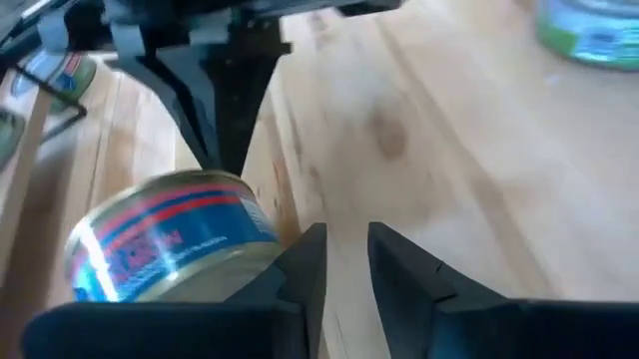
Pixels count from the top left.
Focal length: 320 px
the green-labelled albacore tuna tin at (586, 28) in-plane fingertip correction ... Right 0.107 meters, then up 0.071 meters.
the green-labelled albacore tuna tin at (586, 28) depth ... 0.142 meters.
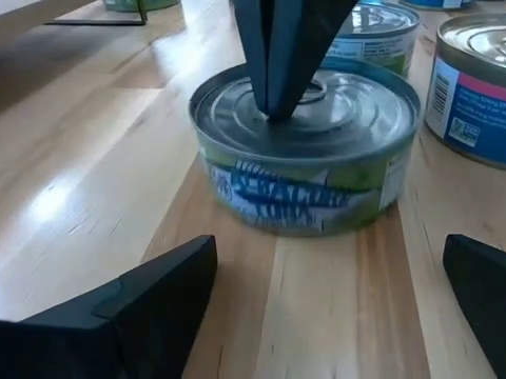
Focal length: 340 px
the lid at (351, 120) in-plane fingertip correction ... Right 0.006 meters, then up 0.039 meters.
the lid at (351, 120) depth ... 0.116 meters.
